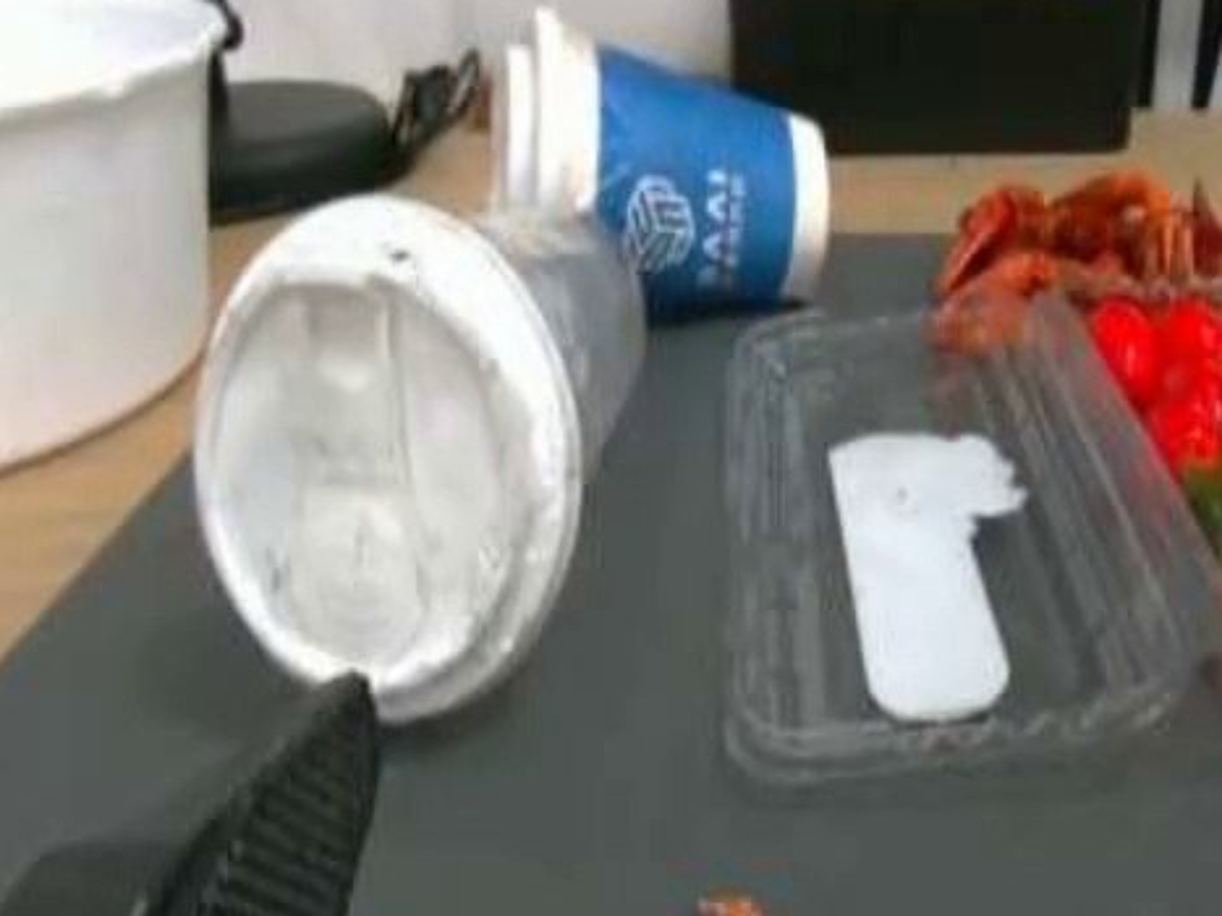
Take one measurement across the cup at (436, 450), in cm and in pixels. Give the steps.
Physical size ≈ 8.4 cm
Edge pixels: (206, 368), (580, 501)
Apparent size = sqrt((580 - 206)^2 + (501 - 368)^2) = 397 px
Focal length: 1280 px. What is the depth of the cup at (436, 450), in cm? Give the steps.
Distance from the camera = focal length * physical size / apparent size = 1280 * 8.4 / 397 = 27.1 cm
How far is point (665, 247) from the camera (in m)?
0.48
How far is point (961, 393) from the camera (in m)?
0.43
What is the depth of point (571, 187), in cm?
45.6
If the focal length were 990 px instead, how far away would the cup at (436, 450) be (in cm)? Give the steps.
Distance from the camera = focal length * physical size / apparent size = 990 * 8.4 / 397 = 20.9 cm
